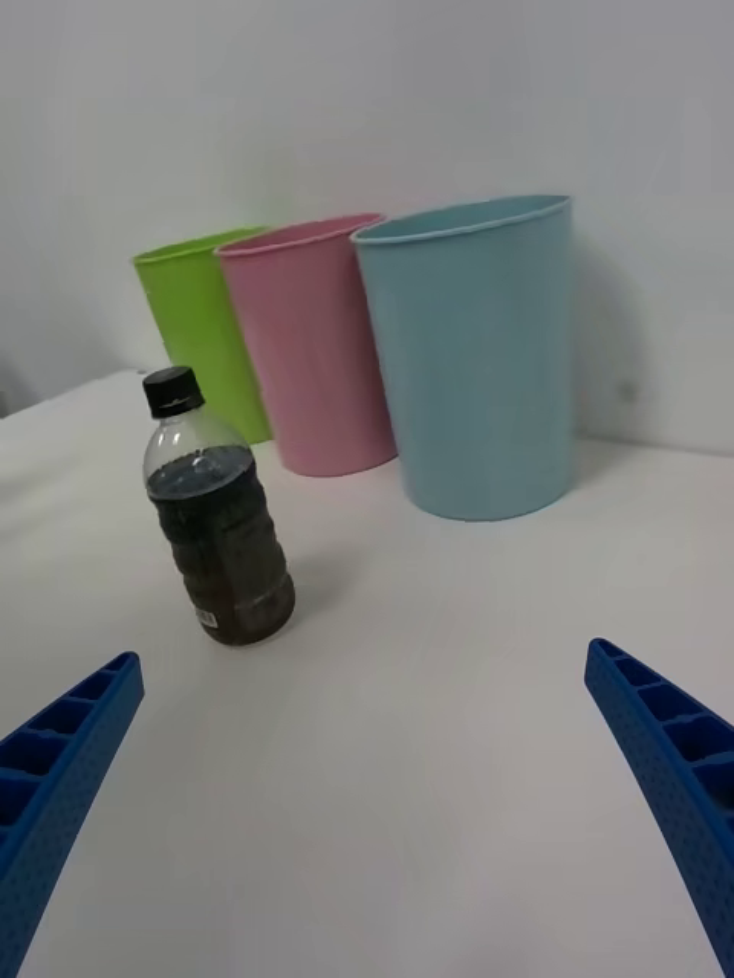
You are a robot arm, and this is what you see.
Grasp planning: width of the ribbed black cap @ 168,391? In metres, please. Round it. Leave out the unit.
0.03

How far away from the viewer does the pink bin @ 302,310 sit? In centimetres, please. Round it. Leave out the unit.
51

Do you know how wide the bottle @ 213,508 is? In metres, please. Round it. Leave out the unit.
0.07

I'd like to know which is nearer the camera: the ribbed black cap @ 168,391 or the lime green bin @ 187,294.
ribbed black cap

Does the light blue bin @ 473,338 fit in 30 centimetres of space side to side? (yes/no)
Yes

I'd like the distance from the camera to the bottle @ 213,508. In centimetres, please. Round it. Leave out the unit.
35

